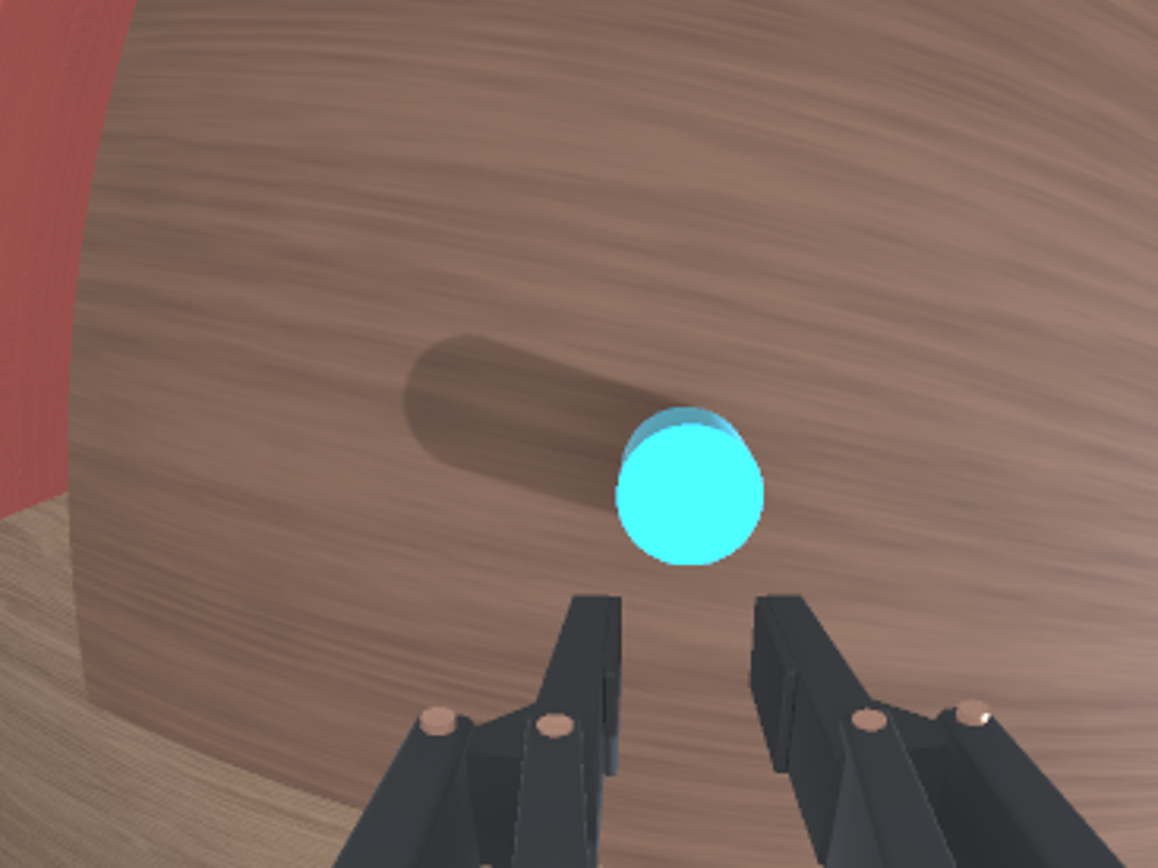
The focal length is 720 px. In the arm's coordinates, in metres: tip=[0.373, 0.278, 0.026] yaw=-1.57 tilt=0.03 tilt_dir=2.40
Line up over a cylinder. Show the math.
Cylinder: at (689, 487)
Going straight down, the gripper lands at: (675, 519)
Offset right in the picture ~ 0.004 m
Offset up in the picture ~ 0.010 m
Picture right, in the arm's axes = (cos(yaw), sin(yaw)) = (cos(-1.57), sin(-1.57)) = (0.001, -1.000)
Picture up, in the arm's axes = (-sin(yaw), cos(yaw)) = (1.000, 0.001)
Move = offset right * picture right + offset up * picture up = 0.004 * (0.001, -1.000) + 0.010 * (1.000, 0.001) = (0.010, -0.004) m
Goal = tip + move = (0.373, 0.278) + (0.010, -0.004) = (0.383, 0.274) m
Length of the move = sqrt(0.010**2 + (-0.004)**2) = 0.011 m
Lined up already (within 0.02 m)? 0.011 < 0.02, so yes
